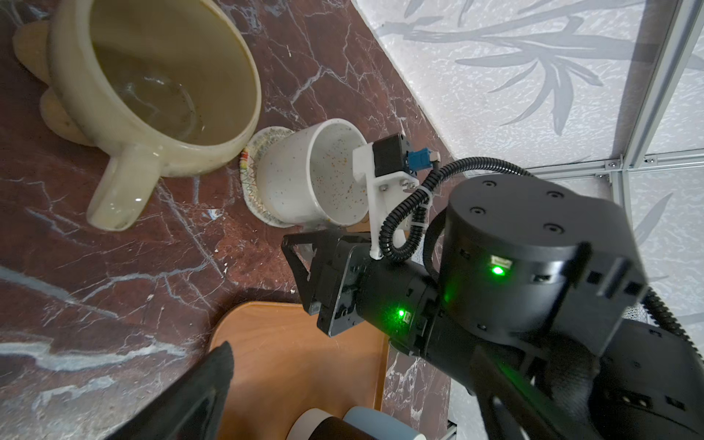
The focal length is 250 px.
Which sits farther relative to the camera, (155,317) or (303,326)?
(303,326)

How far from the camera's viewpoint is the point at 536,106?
0.565 metres

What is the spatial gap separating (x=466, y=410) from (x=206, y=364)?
0.891m

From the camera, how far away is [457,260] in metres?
0.113

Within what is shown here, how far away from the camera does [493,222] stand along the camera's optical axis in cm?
10.1

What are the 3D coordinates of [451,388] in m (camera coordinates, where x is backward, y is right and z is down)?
(-0.763, 0.311, 0.490)

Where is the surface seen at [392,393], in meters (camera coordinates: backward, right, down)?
(-0.466, 0.077, 0.308)

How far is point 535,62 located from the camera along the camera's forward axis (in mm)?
469

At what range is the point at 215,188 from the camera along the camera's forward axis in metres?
0.235

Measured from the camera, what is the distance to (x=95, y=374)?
174mm

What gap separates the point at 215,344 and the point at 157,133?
18.4 centimetres

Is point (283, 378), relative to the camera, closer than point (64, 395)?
No

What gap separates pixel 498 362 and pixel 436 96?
0.619 m

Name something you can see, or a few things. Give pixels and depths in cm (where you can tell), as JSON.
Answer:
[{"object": "white speckled cup", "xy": [304, 179], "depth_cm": 19.3}, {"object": "squat beige cup", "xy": [152, 87], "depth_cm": 19.2}, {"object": "tan cork coaster", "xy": [28, 46]}, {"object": "cream woven coaster", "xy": [249, 171], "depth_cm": 25.3}]

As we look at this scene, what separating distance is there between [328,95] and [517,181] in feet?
0.953

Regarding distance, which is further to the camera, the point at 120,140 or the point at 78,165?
the point at 78,165

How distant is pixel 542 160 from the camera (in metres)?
0.734

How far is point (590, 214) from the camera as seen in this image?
99 millimetres
